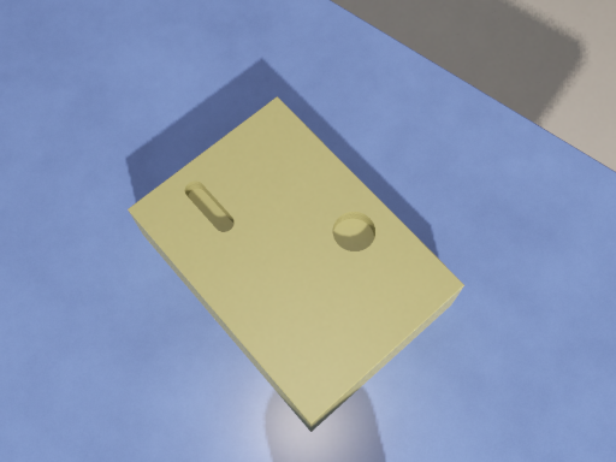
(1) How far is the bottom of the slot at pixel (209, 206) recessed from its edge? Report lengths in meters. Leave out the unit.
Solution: 0.01
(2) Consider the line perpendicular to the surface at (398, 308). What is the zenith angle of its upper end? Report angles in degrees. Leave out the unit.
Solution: 0
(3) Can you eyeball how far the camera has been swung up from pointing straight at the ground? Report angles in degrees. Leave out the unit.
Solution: 21
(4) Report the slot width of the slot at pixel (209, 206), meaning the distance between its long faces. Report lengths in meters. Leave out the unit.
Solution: 0.01
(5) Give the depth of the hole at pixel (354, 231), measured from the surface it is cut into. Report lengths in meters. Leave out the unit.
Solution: 0.01
